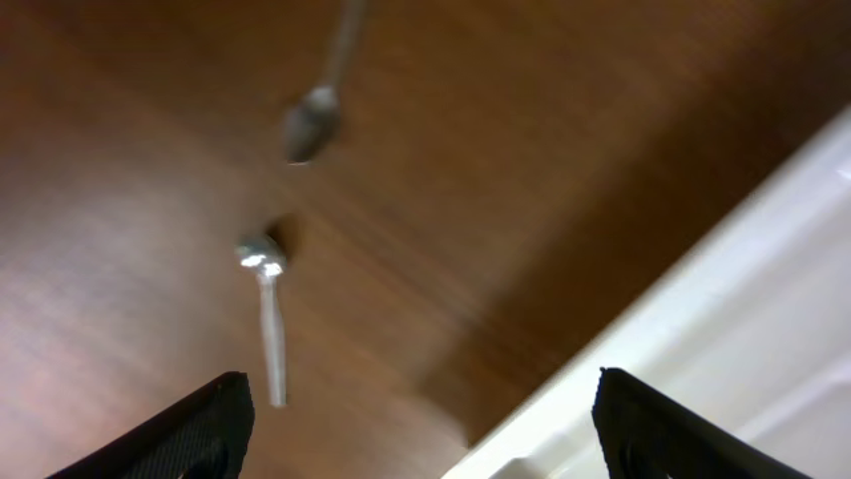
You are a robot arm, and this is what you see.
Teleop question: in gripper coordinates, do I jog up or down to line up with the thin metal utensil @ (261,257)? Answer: Down.
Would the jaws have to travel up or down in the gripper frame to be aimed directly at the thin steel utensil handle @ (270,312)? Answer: Down.
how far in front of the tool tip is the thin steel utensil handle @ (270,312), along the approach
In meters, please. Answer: About 0.171 meters.
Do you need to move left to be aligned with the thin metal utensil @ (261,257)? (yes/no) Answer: Yes.
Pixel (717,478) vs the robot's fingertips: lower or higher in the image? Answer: Lower.
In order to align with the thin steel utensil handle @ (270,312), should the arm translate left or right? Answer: Left.
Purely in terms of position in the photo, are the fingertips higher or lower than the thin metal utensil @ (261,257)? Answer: Lower.
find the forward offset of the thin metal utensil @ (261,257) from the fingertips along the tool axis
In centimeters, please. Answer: About 16.7 centimeters.
